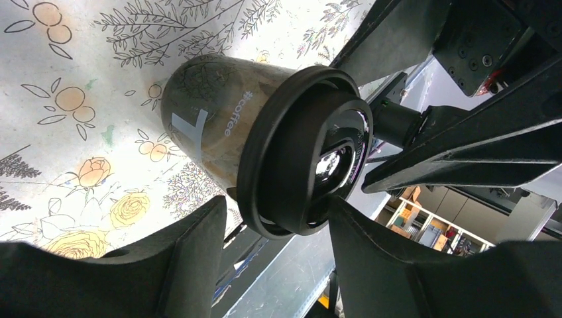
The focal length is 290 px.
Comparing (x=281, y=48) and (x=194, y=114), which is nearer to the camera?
(x=194, y=114)

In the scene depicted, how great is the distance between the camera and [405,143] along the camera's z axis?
43.2 centimetres

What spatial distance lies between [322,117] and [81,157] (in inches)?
5.19

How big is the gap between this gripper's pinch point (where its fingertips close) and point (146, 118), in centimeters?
9.5

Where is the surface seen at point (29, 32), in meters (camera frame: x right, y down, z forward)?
(-0.104, -0.053, 0.116)

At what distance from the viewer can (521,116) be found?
0.316 ft

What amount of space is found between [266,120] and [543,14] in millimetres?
115

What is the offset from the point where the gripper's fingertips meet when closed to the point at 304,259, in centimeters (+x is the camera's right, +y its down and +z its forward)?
(4.3, 16.2, 38.0)

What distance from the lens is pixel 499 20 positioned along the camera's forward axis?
0.420 ft

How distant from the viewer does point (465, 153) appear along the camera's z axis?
12.4 centimetres

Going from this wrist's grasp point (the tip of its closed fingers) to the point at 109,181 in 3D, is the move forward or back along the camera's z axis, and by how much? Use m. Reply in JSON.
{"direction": "forward", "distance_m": 0.022}

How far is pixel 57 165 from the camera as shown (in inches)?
5.73

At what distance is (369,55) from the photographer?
15.6cm

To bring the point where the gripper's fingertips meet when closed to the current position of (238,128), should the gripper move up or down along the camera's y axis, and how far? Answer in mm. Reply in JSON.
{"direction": "up", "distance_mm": 33}

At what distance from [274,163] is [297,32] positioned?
0.174 m

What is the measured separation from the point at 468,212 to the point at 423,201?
536mm

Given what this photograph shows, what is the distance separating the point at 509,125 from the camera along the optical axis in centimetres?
9.9

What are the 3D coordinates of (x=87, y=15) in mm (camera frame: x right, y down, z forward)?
(-89, -66, 128)

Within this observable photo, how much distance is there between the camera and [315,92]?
0.393 ft

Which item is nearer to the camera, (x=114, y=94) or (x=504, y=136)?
(x=504, y=136)

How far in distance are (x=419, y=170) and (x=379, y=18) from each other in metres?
0.077

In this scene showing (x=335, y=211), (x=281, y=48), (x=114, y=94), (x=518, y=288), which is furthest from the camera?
(x=281, y=48)

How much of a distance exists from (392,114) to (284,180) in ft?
1.240

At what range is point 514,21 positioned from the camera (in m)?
0.122

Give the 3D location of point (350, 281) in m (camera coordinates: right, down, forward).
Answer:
(0.024, 0.042, 0.099)

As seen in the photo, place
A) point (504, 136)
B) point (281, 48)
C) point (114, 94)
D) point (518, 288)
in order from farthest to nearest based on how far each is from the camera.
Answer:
point (281, 48), point (114, 94), point (504, 136), point (518, 288)

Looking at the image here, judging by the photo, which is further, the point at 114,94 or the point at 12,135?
the point at 114,94
